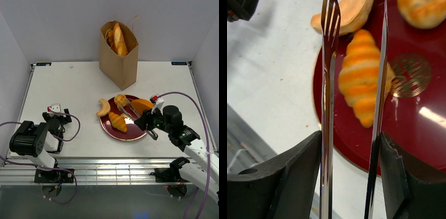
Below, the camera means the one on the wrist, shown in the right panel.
Prompt: how far forward must the claw go to be level with the striped croissant @ [361, 83]
Report lengths in millimeters. Format: JSON
Response: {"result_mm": 122}

Prompt: With 100 mm more along my pointing direction, would I still be short of the round bun @ [425, 5]? Format: JSON
Response: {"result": true}

Prompt: Give me the side offset to the dark red plate @ [439, 137], measured from the fingertips. Report lengths in millimeters. Format: JSON Use signs: + is right.
Response: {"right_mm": 114}

